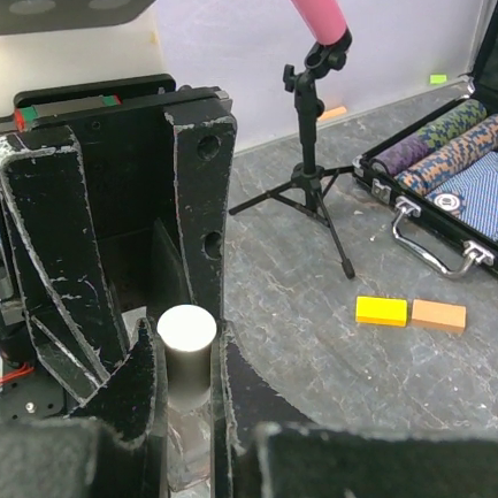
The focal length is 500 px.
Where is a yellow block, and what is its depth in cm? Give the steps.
Pixel: (378, 309)
Edge pixels: (355, 309), (407, 313)
Size in pixels = √((407 − 355)² + (313 − 309)²) = 52 px
Real size ≈ 5.1 cm
Depth = focal length × real size ÷ size in pixels = 500 × 5.1 ÷ 52 = 49.0 cm
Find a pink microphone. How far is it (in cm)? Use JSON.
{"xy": [318, 18], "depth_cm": 44.7}
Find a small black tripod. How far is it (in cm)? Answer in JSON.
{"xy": [328, 56], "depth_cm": 47.8}
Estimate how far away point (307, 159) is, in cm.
56.2
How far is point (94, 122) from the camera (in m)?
0.14
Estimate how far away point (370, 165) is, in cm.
61.8
